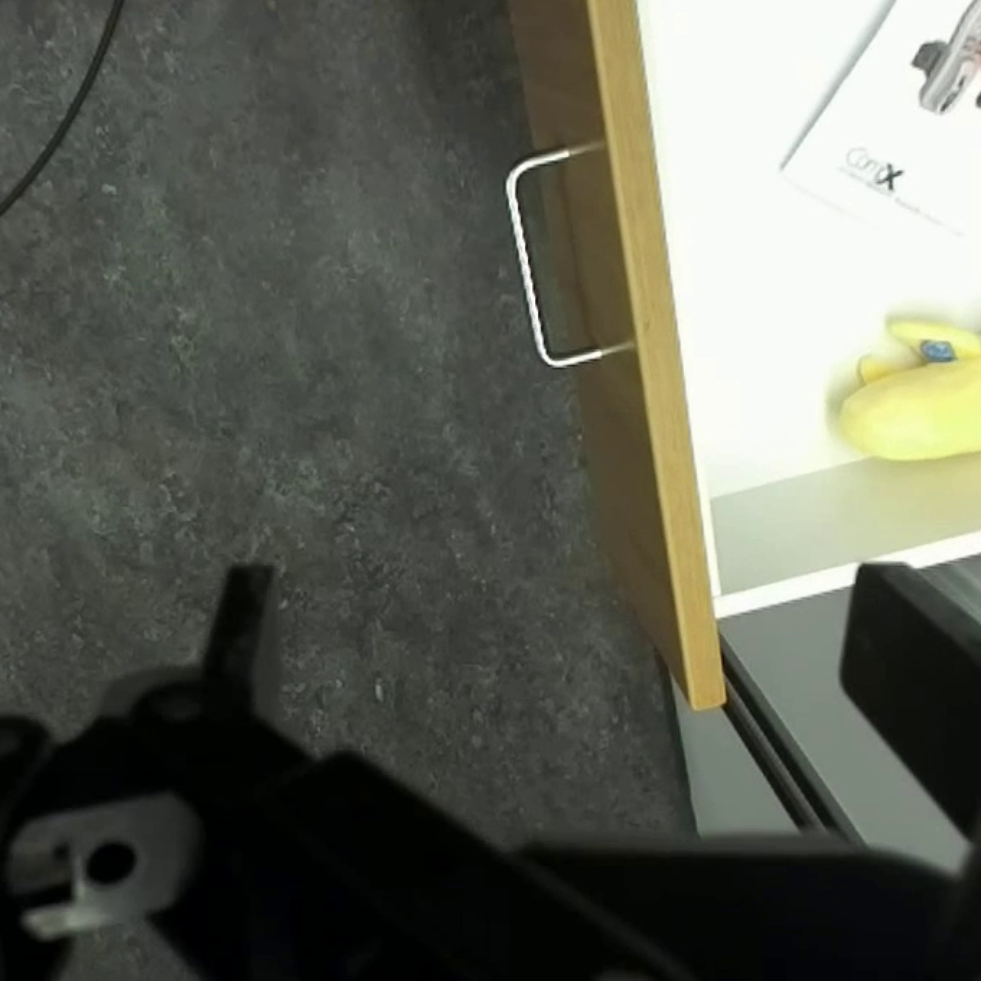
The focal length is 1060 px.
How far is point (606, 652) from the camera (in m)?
1.626
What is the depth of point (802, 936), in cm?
8.5
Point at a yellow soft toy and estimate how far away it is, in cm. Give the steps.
Position in the image: (960, 396)
Endpoints: (948, 323), (962, 455)
Span in pixels = √((962 - 948)² + (455 - 323)²) = 133 px
Real span ≈ 7.2 cm
Distance = focal length · real span / span in pixels = 1060 · 7.2 / 133 = 57.4 cm
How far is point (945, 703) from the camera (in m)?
0.133
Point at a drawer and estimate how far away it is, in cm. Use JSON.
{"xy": [652, 332], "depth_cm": 44.6}
